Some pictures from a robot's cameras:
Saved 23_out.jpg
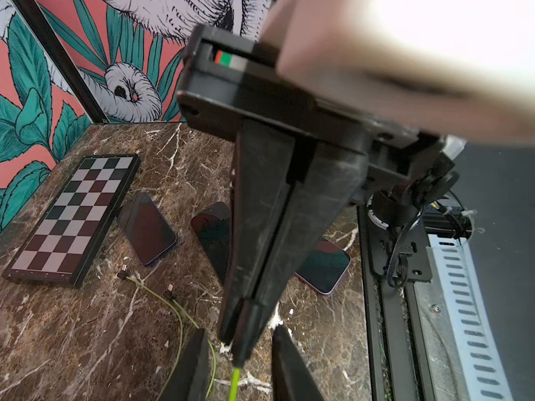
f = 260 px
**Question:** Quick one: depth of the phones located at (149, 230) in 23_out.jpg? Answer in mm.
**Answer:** 453 mm.

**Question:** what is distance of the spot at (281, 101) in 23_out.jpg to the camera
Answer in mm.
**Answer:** 89 mm.

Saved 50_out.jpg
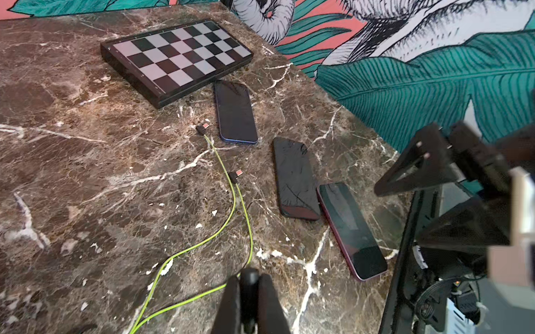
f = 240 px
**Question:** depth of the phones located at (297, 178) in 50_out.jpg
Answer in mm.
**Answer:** 422 mm.

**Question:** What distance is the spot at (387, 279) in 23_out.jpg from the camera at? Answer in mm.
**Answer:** 367 mm.

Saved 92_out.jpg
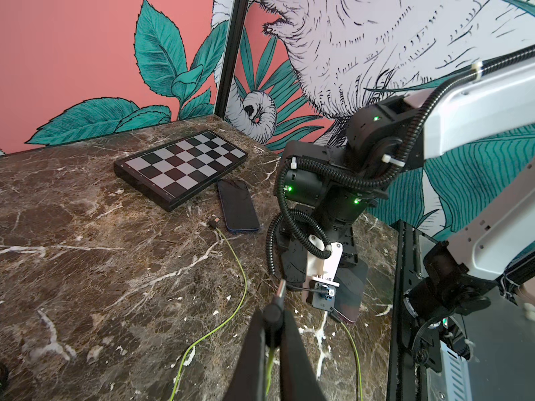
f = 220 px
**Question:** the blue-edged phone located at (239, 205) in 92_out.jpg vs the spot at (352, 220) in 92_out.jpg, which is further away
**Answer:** The blue-edged phone located at (239, 205) in 92_out.jpg.

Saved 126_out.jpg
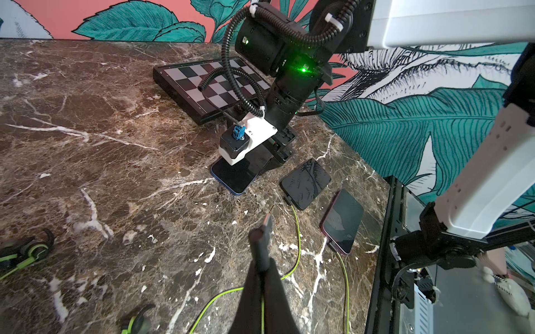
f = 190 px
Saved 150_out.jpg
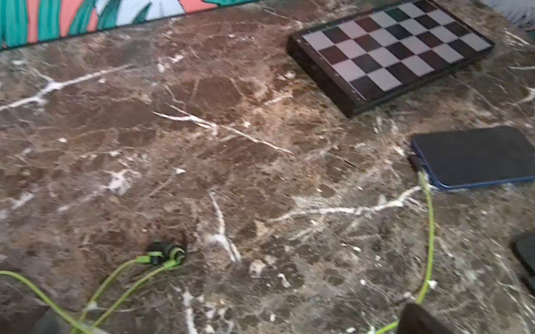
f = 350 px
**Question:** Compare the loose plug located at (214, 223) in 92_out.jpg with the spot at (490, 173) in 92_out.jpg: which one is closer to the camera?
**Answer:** The loose plug located at (214, 223) in 92_out.jpg.

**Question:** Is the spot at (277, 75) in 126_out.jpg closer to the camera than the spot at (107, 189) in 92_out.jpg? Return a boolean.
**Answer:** True

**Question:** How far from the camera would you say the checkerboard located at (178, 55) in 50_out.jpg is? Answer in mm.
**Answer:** 432 mm.

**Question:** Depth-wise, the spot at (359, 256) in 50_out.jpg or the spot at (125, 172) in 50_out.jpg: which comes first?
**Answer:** The spot at (125, 172) in 50_out.jpg.

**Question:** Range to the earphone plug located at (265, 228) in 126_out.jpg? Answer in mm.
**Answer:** 82 mm.

